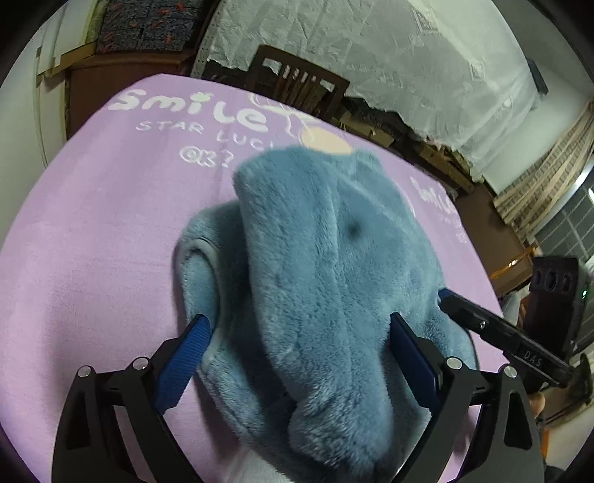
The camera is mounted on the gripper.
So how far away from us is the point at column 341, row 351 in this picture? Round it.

8 cm.

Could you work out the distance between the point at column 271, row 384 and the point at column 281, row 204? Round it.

8 cm.

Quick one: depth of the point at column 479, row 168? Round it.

112 cm.

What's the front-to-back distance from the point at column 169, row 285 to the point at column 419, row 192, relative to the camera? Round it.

35 cm.

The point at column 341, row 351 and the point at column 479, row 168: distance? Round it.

172 cm.

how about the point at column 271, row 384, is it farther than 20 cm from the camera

No.

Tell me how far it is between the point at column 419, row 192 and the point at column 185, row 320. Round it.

54 cm.

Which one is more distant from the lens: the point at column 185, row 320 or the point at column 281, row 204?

The point at column 185, row 320.

